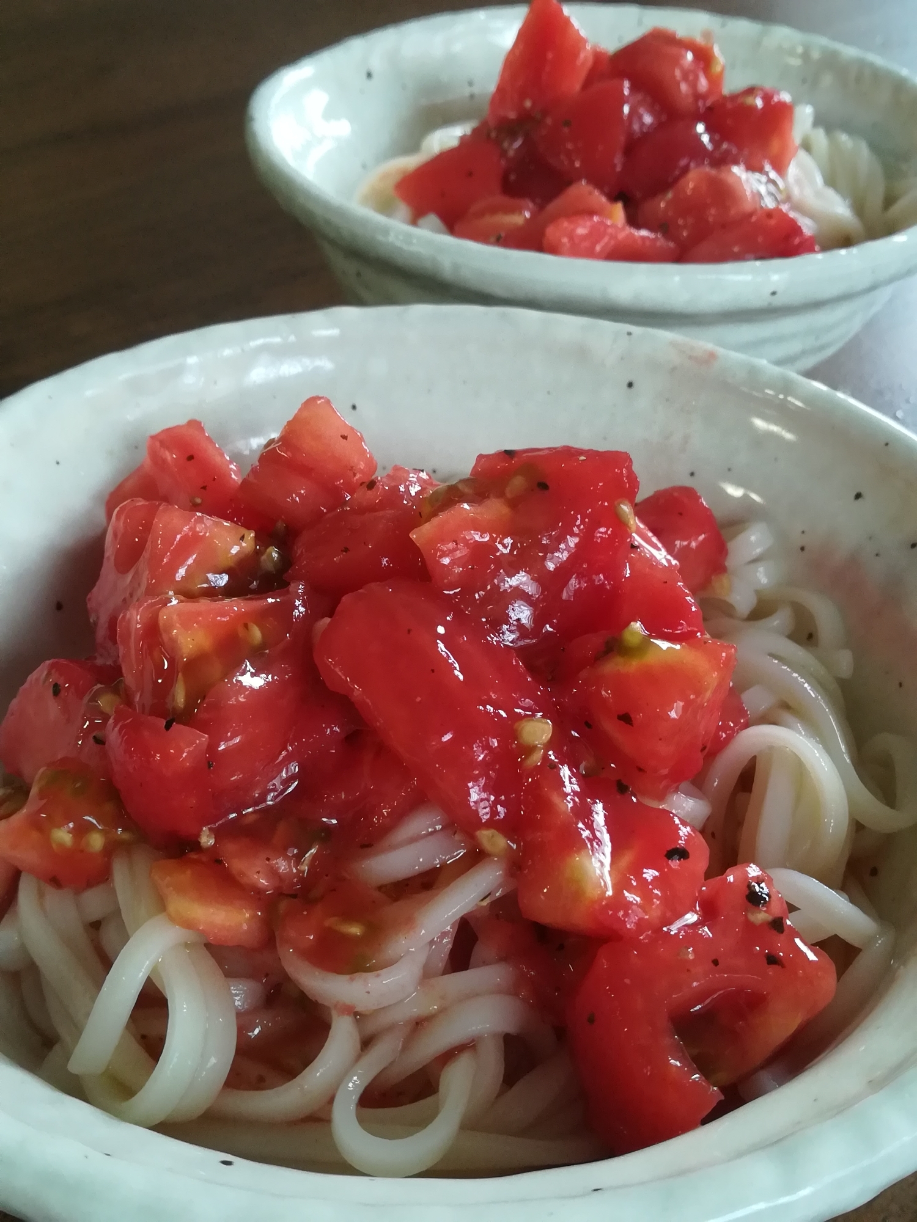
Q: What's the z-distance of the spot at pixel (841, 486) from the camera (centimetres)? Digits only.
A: 27.3
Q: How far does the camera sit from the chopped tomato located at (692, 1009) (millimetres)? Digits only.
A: 219
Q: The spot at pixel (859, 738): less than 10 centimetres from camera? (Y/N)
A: N.
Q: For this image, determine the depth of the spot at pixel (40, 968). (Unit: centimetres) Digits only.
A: 23.5
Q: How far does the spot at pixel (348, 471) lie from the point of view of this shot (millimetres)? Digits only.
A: 261
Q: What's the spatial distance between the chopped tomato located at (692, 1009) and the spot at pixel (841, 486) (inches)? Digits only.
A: 3.8
